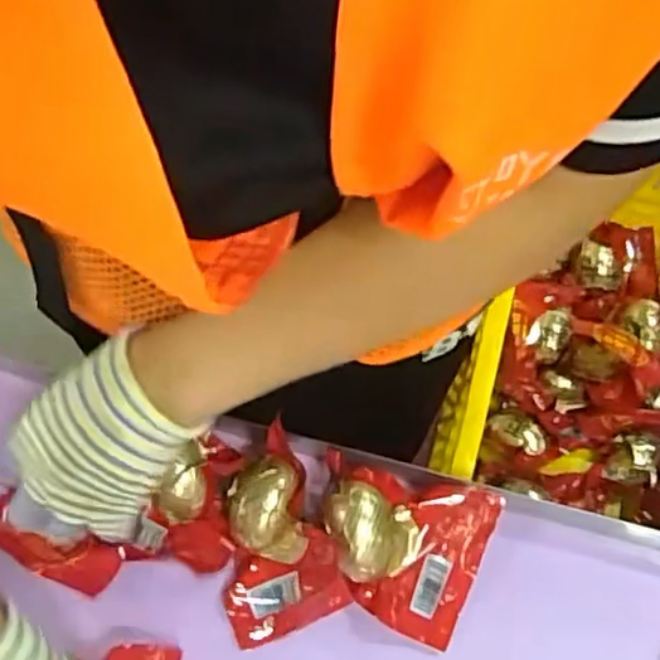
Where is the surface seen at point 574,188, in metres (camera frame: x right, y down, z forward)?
(0.092, -0.050, 0.309)

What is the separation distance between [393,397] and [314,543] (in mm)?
231

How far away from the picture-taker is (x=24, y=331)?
0.662 meters

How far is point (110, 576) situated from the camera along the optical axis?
47.5 centimetres

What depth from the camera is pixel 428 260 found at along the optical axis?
345 mm

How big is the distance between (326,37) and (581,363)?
56.4cm

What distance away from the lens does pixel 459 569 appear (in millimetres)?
470

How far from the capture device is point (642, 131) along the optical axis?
0.896 feet

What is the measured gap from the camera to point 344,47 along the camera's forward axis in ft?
0.767

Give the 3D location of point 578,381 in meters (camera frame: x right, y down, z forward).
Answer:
(0.236, 0.053, 0.756)

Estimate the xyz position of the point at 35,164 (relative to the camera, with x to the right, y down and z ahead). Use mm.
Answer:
(-79, -42, 229)

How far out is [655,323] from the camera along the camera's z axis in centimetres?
75.1

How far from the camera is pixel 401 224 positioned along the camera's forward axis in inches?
11.94

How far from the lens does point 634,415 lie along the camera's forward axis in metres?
0.752
